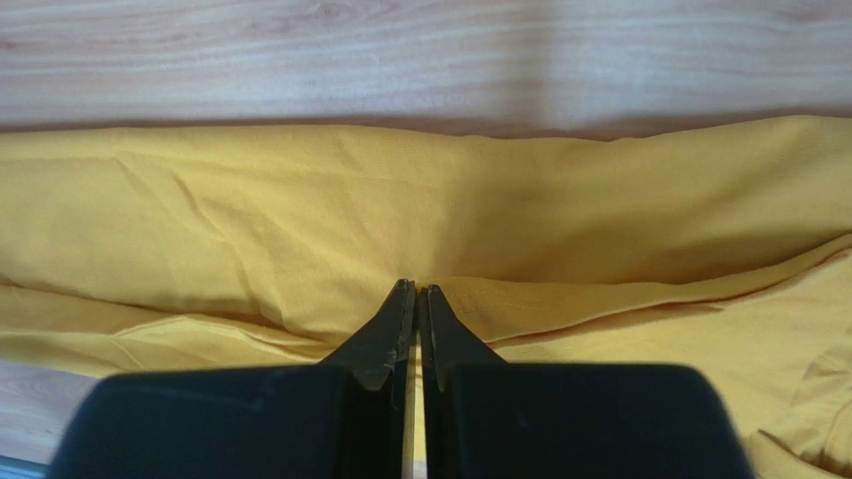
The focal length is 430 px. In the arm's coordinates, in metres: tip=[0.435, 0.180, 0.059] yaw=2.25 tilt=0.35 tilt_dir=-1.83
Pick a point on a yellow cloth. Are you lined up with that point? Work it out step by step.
Yellow cloth: pixel (401, 199)
Going straight down, the gripper lands at: (441, 221)
Offset right in the image ≈ -0.018 m
Offset up in the image ≈ 0.009 m
Image right, in the arm's axes = (cos(yaw), sin(yaw)) = (cos(2.25), sin(2.25)) = (-0.628, 0.778)
Image up, in the arm's axes = (-sin(yaw), cos(yaw)) = (-0.778, -0.628)
Move = offset right × image right + offset up × image up = -0.018 × (-0.628, 0.778) + 0.009 × (-0.778, -0.628) = (0.004, -0.020) m
New position = tip + move = (0.435, 0.180) + (0.004, -0.020) = (0.439, 0.160) m
Length of the move = √(0.004² + (-0.020)²) = 0.02040 m
Lined up (within 0.02 m)? 0.02040 ≥ 0.02, so no
